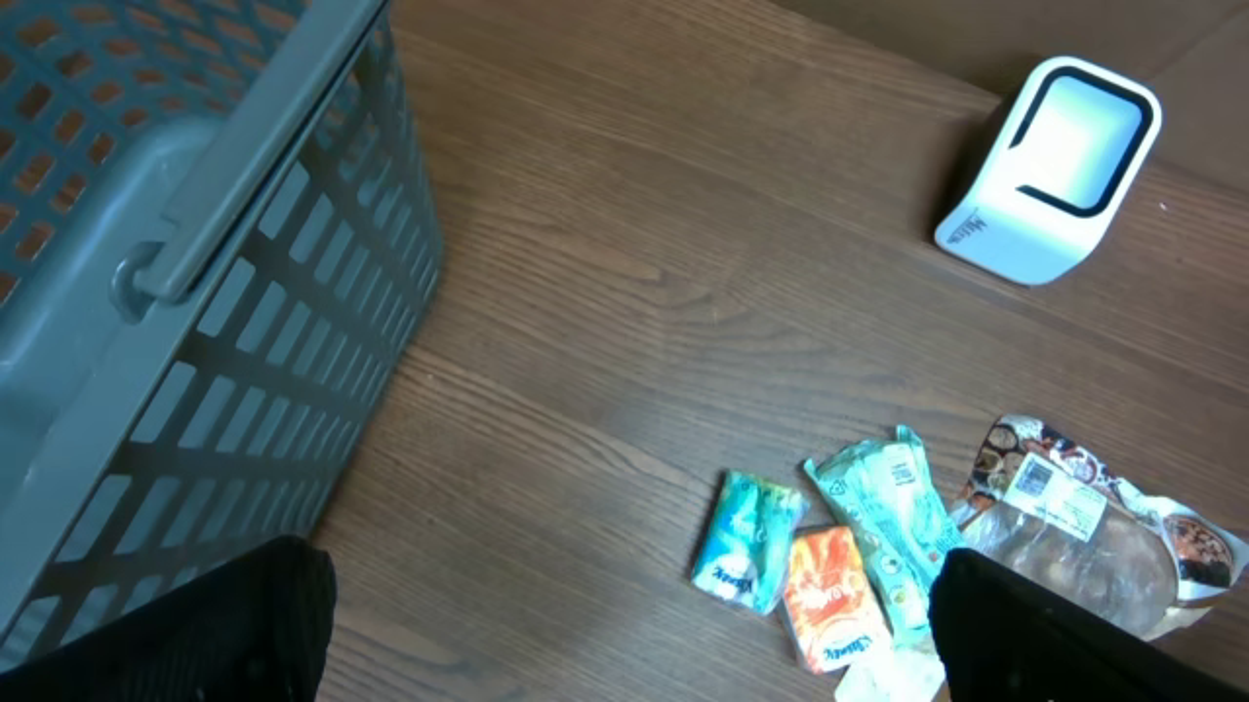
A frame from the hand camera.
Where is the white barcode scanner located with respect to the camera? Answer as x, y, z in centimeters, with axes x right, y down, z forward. (26.1, -8.4, 41.1)
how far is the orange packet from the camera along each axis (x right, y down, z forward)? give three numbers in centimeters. (12.6, 16.4, 37.2)
